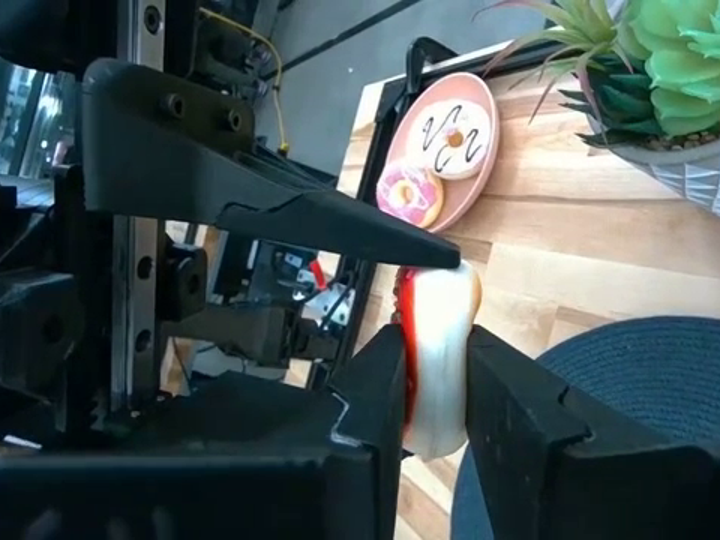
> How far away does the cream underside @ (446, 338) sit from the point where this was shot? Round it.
10 cm.
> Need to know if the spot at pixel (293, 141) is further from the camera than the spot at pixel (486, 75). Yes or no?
Yes.
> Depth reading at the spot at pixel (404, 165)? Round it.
55 cm.
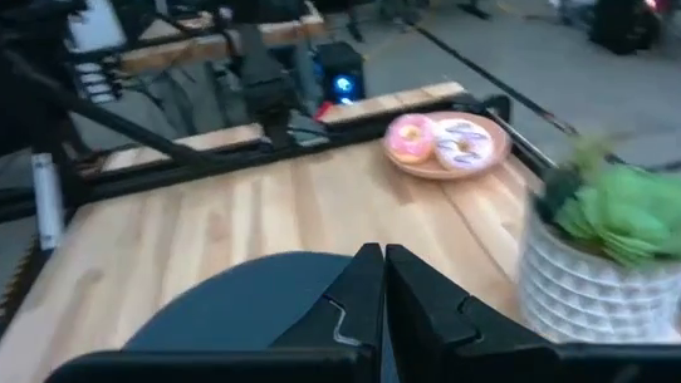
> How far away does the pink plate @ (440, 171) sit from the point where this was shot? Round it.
60 cm.
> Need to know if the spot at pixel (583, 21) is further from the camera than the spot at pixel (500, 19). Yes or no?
No.
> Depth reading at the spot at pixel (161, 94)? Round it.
176 cm.
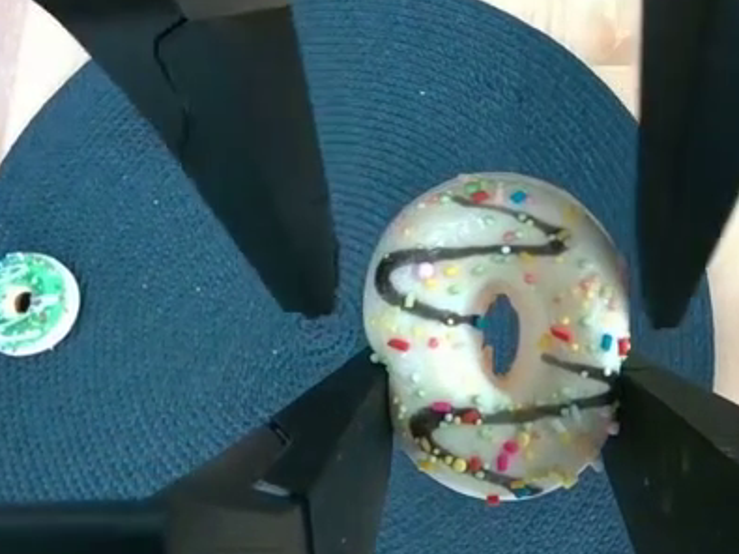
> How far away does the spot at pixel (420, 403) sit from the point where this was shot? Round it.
9 cm.
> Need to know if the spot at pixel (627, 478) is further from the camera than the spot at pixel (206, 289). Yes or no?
No.
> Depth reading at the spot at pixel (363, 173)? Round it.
31 cm.
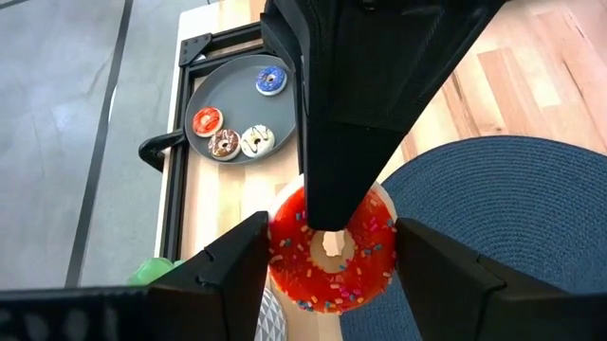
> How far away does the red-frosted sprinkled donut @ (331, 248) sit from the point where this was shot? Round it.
10 cm.
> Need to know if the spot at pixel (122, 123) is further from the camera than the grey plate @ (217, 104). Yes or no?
Yes.
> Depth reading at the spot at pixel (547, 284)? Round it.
6 cm.
